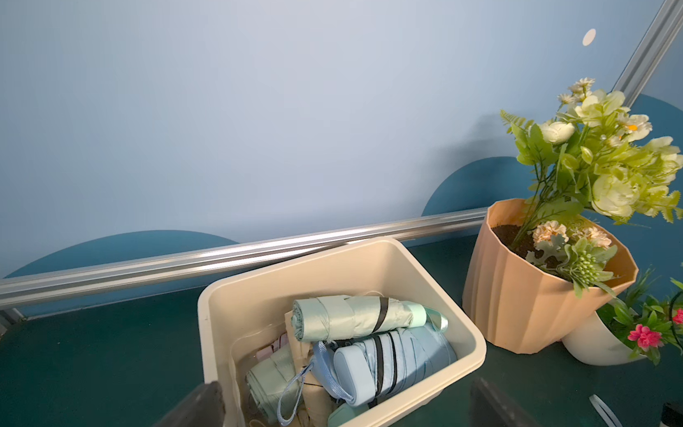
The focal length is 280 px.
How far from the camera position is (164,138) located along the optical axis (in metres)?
0.364

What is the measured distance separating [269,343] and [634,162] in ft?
1.638

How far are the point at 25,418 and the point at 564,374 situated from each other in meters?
0.740

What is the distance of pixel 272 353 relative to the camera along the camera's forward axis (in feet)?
1.234

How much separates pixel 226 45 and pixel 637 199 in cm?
50.6

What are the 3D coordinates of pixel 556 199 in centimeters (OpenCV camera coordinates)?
(29.3, -1.7, 37.4)

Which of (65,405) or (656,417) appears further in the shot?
(656,417)

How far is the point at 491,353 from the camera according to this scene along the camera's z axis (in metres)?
0.437

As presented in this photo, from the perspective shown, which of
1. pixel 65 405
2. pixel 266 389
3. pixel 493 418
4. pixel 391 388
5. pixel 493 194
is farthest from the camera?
pixel 493 194

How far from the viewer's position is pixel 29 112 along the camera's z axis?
1.016ft

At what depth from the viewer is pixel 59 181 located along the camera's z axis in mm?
352

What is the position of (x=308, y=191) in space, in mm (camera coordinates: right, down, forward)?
(-56, -33, 474)

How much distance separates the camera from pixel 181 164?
388 millimetres

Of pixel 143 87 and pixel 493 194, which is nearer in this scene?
pixel 143 87

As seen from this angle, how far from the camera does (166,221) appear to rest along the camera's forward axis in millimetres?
424

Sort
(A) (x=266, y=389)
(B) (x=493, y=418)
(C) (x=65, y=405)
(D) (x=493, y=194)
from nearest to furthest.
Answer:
(B) (x=493, y=418)
(A) (x=266, y=389)
(C) (x=65, y=405)
(D) (x=493, y=194)

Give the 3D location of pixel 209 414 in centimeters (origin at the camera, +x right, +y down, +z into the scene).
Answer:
(-3.8, 5.4, 7.8)

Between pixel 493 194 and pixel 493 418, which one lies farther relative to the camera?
pixel 493 194

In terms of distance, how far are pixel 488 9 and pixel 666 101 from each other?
0.426 meters

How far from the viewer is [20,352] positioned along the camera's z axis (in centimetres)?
38.2

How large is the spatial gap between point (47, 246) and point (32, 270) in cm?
4.7

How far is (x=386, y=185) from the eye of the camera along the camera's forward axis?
51.7 cm

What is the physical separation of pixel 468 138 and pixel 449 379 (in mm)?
397
